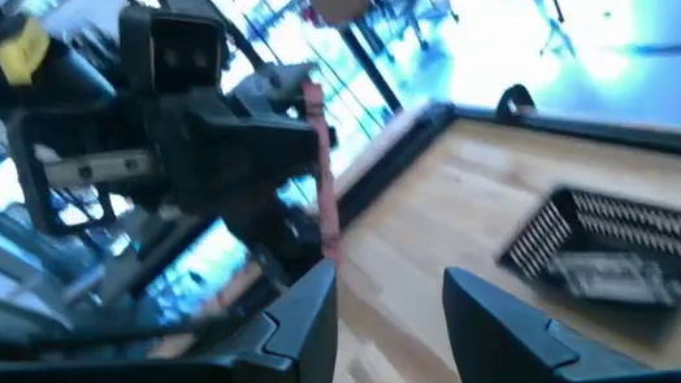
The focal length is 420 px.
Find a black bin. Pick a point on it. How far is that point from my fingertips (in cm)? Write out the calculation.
Where the fingertips would meet: at (403, 282), depth ≈ 10.9 cm
Black bin: at (606, 247), depth ≈ 41.2 cm
Forward = object depth − fingertip depth = 41.2 − 10.9 = 30.3 cm
Right of the fingertips ≈ 22.9 cm
Down from the fingertips ≈ 1.8 cm
Total distance = √(forward² + right² + down²) = √(30.3² + 22.9² + 1.8²) = 38.0 cm
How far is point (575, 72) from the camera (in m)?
2.12
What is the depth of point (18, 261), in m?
2.55
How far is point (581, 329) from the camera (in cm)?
37.6
